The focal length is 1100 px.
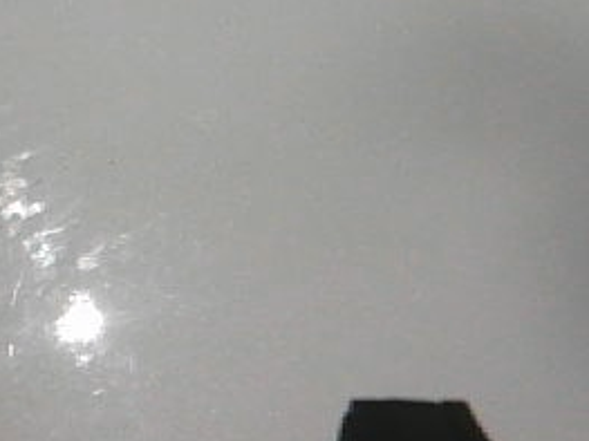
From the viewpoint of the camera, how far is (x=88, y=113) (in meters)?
0.448

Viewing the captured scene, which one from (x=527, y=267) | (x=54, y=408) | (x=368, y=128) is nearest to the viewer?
(x=54, y=408)

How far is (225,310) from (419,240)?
0.079 metres

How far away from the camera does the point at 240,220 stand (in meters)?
0.421

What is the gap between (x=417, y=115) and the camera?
454 millimetres

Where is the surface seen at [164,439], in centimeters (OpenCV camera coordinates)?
(-4.4, 7.4, 36.9)

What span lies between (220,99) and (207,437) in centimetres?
15.0

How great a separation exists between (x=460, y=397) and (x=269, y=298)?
2.92 inches

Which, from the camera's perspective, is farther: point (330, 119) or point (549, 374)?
point (330, 119)

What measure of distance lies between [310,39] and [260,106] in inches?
1.70

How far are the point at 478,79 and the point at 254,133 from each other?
9.6 centimetres

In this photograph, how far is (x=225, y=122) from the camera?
44.9 centimetres

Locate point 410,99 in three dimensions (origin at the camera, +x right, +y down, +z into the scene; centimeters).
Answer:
(4.7, -5.0, 45.9)

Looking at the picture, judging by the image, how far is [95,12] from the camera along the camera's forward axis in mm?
482

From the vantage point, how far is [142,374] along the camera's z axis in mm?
382

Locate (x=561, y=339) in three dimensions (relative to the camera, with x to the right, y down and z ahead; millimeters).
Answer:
(92, 41, 399)

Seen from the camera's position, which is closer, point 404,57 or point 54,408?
point 54,408

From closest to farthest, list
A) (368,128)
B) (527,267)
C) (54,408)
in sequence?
(54,408) < (527,267) < (368,128)

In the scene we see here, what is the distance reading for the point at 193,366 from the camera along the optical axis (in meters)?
0.385

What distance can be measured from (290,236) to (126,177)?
70 mm

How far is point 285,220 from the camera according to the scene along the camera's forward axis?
42.2cm

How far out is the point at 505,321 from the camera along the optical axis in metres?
0.402

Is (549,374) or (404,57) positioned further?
(404,57)
